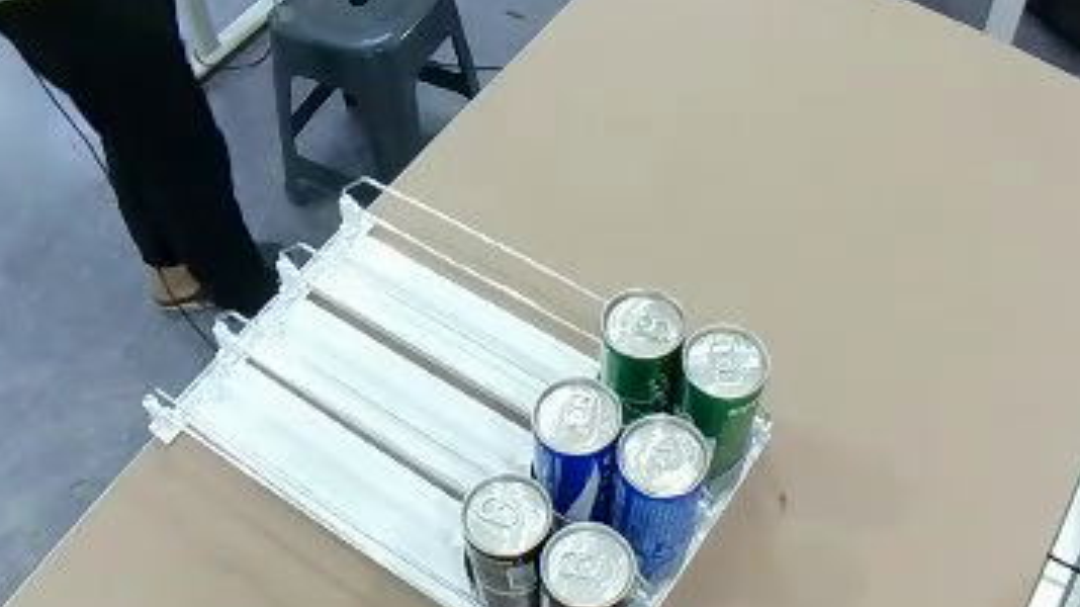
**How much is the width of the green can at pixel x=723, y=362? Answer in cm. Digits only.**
4.7

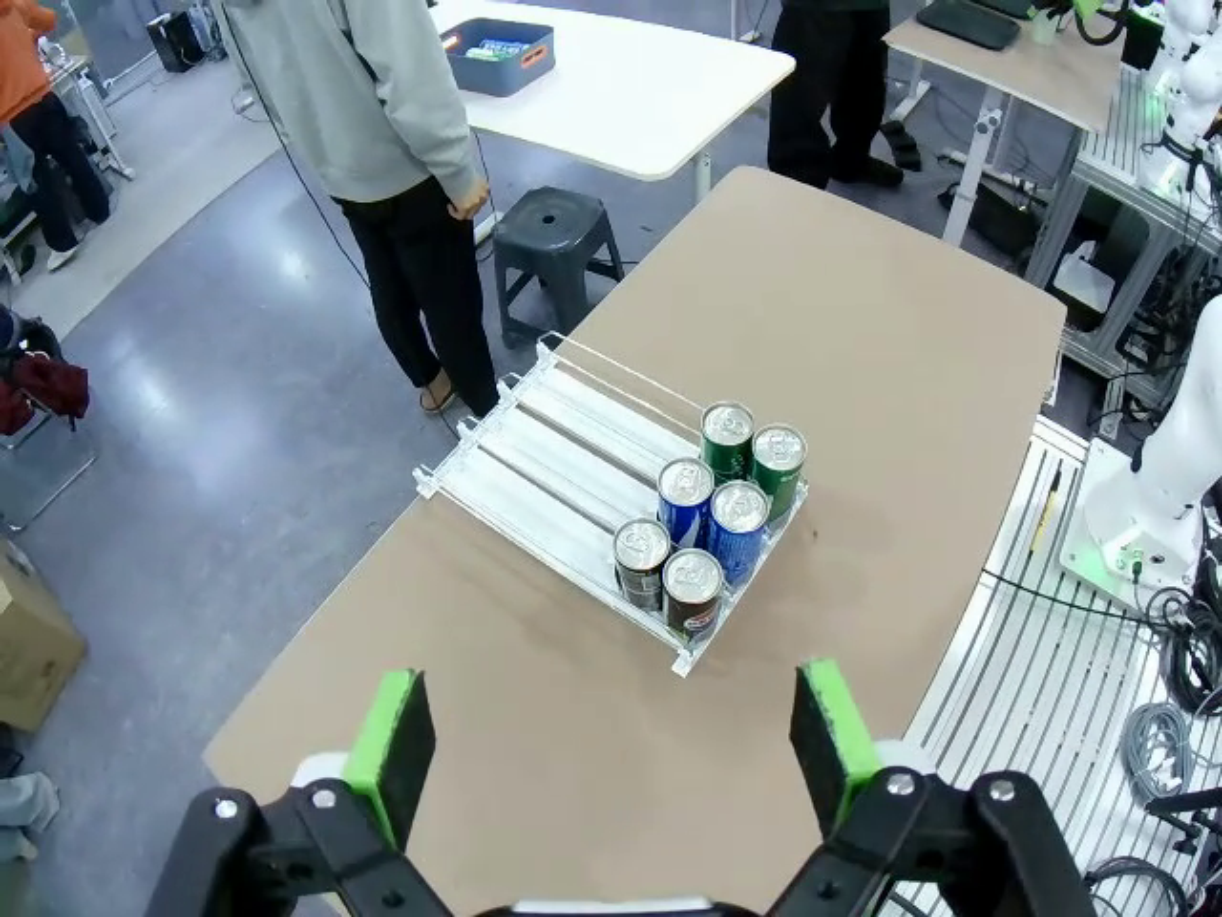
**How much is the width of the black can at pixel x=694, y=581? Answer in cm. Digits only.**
4.8

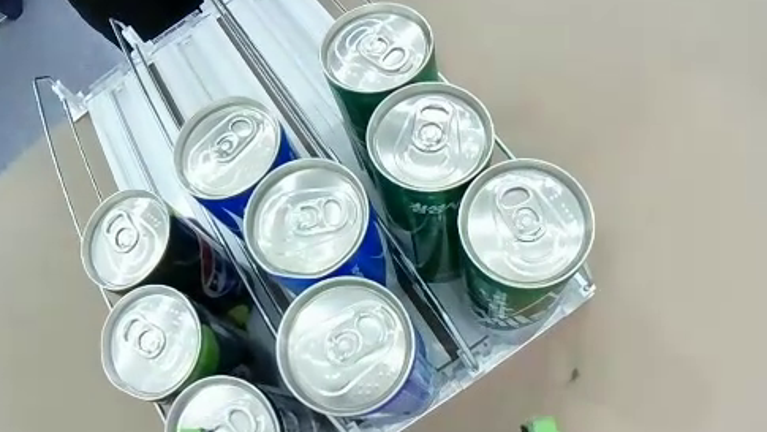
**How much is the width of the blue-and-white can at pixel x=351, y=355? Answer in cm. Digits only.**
5.5

